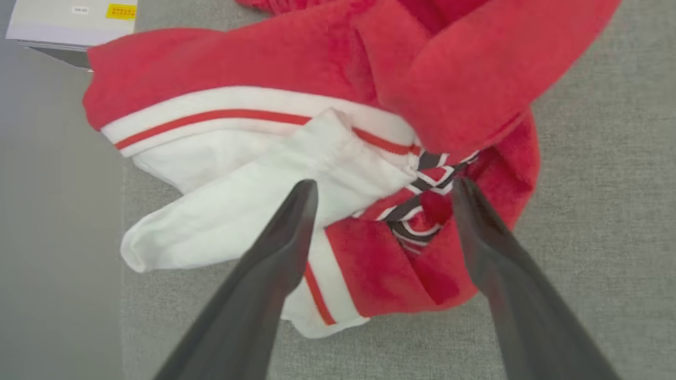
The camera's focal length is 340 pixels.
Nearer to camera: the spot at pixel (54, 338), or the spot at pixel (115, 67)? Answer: the spot at pixel (115, 67)
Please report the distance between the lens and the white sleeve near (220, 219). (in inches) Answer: ~5.6 inches
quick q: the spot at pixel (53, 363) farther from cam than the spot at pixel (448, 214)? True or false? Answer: true
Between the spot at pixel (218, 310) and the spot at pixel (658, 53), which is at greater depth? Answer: the spot at pixel (658, 53)
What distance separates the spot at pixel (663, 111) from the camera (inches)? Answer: ~5.3 inches
